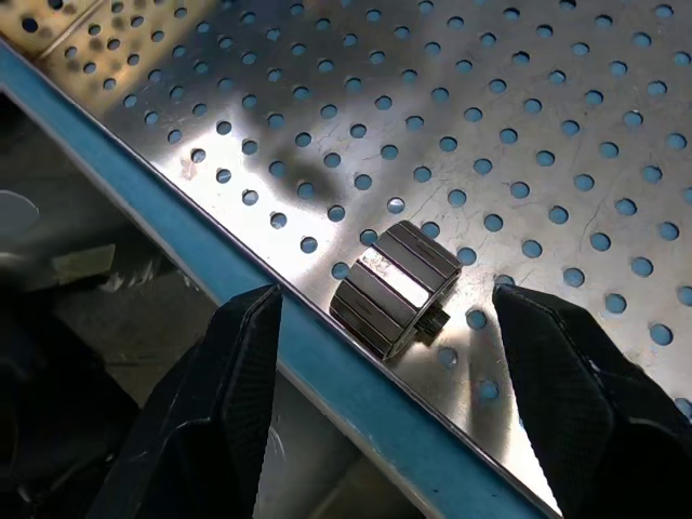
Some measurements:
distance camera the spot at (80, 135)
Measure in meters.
0.18 meters
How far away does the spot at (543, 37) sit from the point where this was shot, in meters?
0.15 meters
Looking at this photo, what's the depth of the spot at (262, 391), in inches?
3 inches
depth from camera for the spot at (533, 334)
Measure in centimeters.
8 centimeters
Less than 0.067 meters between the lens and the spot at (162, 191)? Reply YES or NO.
NO
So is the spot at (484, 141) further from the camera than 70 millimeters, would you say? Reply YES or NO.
YES
